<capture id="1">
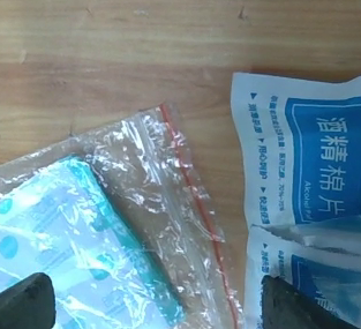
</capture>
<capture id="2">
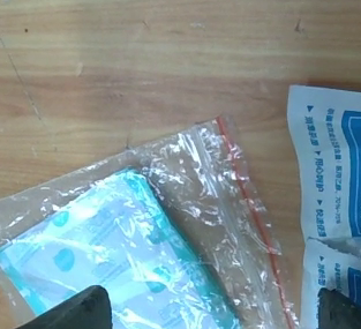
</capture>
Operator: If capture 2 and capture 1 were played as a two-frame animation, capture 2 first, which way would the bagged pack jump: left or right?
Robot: Left.
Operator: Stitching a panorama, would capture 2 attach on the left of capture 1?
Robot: Yes.
